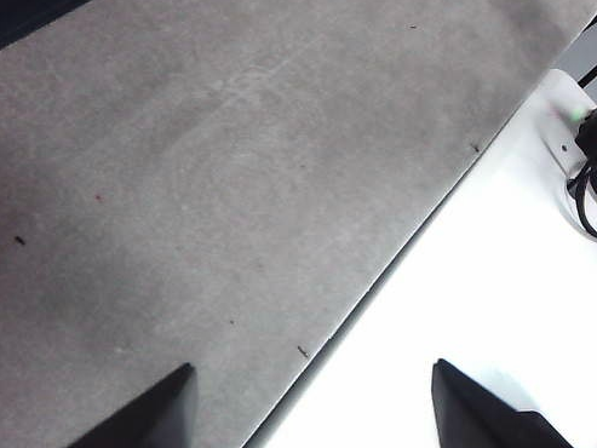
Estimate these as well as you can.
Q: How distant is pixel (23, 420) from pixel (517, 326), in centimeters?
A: 31.4 centimeters
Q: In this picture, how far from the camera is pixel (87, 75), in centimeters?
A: 31.3 centimeters
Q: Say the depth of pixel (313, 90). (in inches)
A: 14.8 inches
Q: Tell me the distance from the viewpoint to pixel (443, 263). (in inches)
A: 14.9 inches
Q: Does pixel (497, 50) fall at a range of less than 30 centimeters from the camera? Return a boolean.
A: false
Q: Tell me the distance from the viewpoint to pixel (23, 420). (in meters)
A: 0.250 meters
